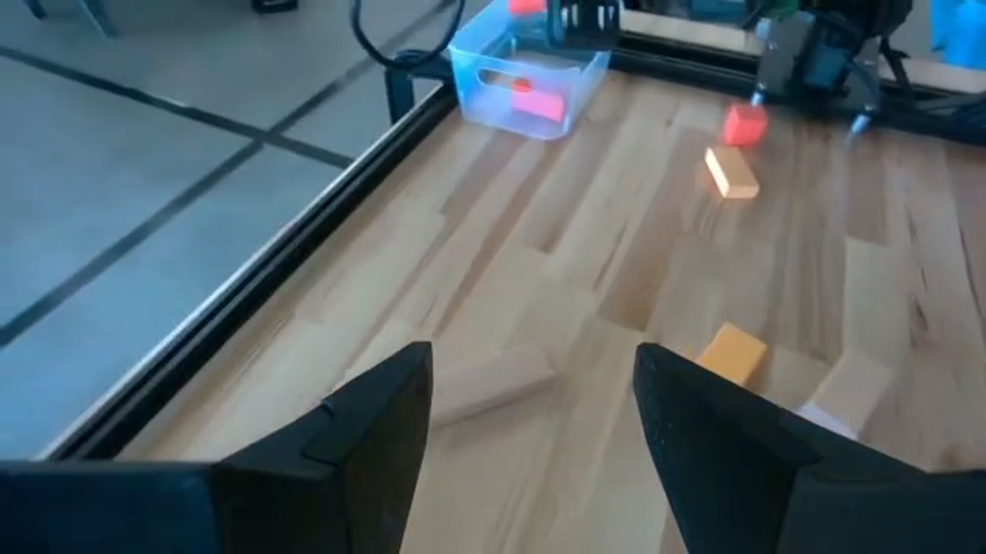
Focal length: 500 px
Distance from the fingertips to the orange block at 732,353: 25.7 cm.
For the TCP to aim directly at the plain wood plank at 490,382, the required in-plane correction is 1.5 cm to the left and 11.9 cm down.
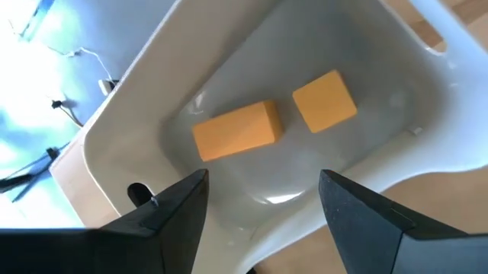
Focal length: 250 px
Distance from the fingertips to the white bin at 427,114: 11.6 cm.
